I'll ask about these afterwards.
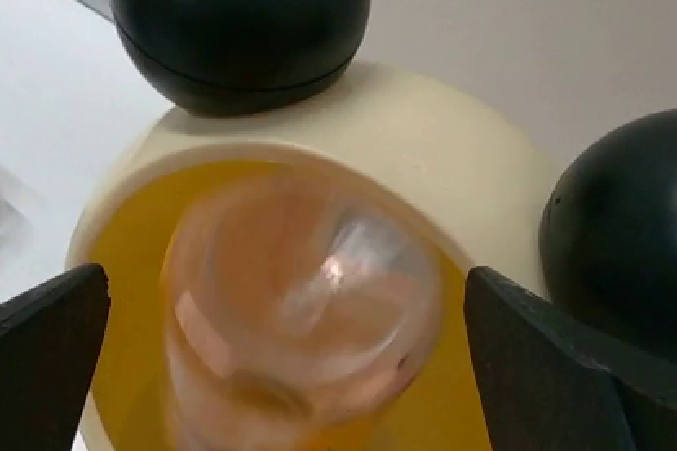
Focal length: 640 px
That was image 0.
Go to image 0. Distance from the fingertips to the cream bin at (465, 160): 6.6 centimetres.
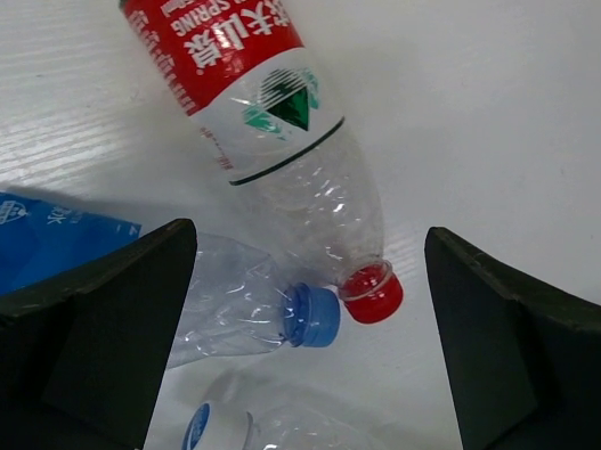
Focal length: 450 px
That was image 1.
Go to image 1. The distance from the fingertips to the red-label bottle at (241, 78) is 7.1 centimetres.
